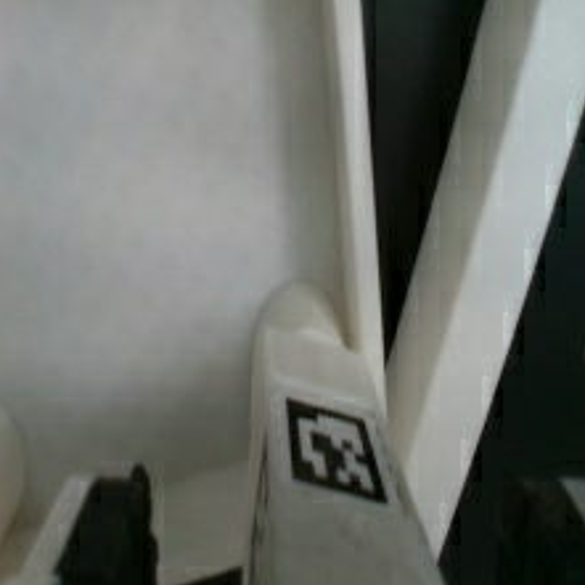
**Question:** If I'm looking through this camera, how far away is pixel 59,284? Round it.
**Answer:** 14 centimeters

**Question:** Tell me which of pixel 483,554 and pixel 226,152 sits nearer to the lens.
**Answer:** pixel 226,152

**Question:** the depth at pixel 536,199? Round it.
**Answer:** 12 centimeters

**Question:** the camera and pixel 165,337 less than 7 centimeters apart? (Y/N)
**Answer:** N

